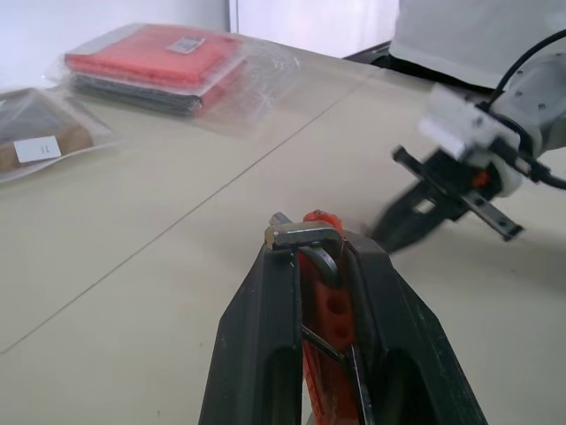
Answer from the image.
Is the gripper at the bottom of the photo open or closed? Closed, or nearly closed
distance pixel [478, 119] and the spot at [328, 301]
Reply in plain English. roughly 19.2 centimeters
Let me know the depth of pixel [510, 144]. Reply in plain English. 21.5 centimeters, roughly.
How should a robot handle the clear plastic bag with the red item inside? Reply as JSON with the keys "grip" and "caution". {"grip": "pinch the bag and its contents together gently", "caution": "the loose plastic may slip or tear"}
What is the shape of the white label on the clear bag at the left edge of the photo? The label is roughly rectangular.
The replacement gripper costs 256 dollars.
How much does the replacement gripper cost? The replacement gripper costs 256 dollars.
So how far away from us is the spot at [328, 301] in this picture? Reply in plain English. 7.7 centimeters.
